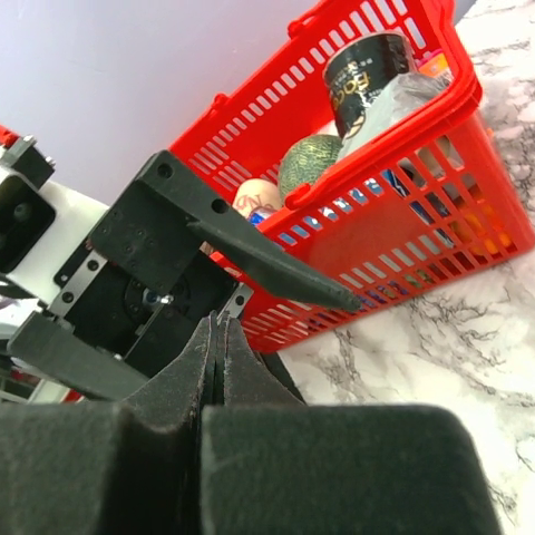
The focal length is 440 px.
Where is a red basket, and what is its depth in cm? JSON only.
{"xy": [369, 242], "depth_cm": 42.2}
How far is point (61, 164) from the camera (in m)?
0.674
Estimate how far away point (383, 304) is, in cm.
52.3
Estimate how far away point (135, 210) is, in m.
0.223
